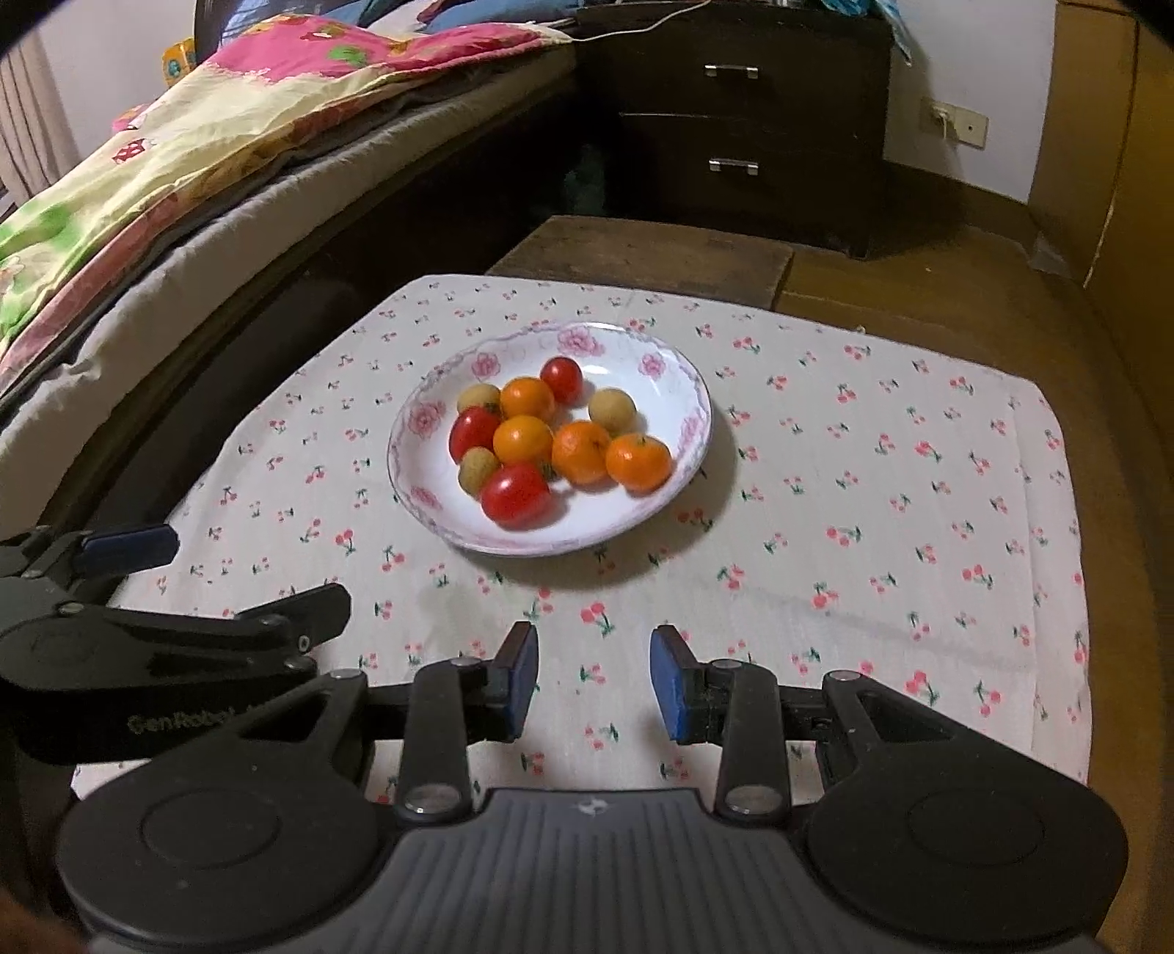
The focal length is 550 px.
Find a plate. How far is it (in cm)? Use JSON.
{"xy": [666, 389], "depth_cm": 32.4}
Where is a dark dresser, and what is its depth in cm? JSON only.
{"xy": [739, 117], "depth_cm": 77.0}
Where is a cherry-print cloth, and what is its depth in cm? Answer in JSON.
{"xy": [878, 514], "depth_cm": 27.0}
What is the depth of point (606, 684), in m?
0.239
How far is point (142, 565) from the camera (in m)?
0.180
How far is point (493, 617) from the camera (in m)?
0.266
